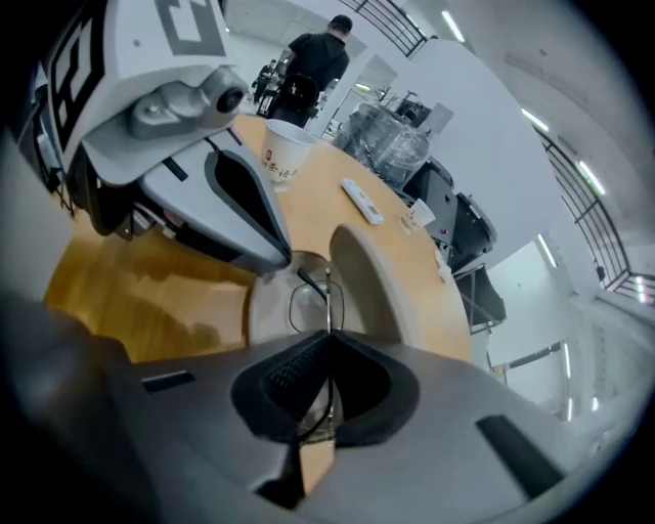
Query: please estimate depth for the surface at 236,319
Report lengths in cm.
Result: 11.7
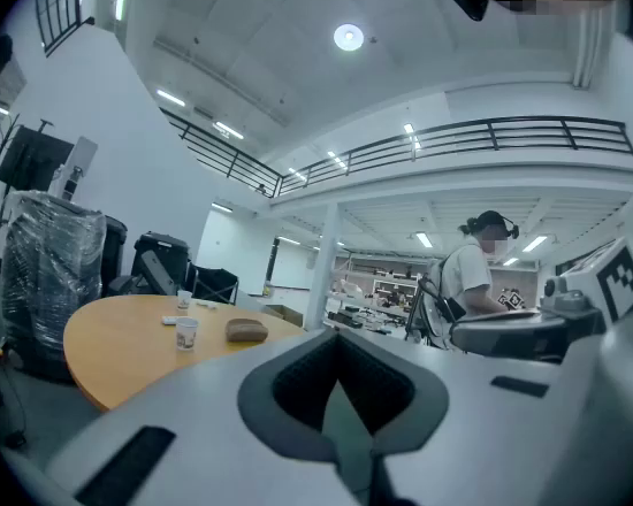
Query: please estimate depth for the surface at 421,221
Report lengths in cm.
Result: 338.6
